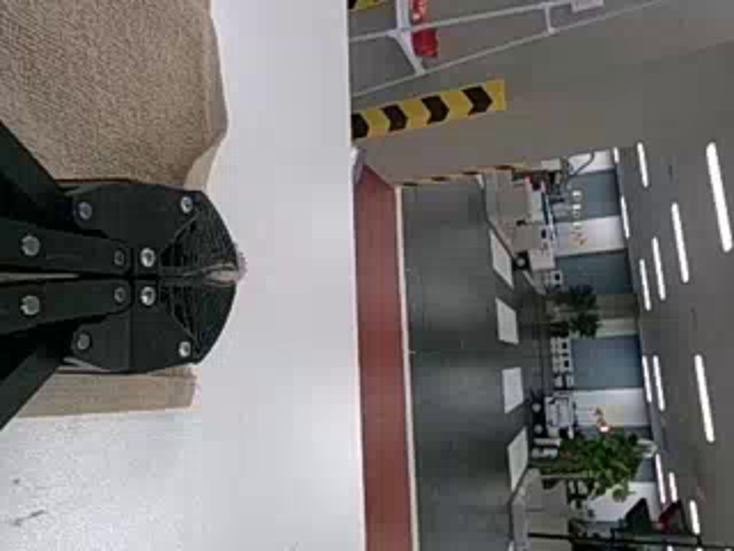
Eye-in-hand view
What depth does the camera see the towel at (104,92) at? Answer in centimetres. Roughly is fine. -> 22cm
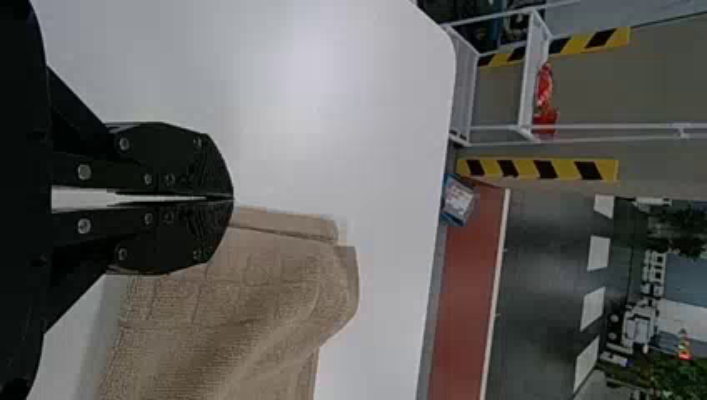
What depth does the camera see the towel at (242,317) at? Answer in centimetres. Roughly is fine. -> 26cm
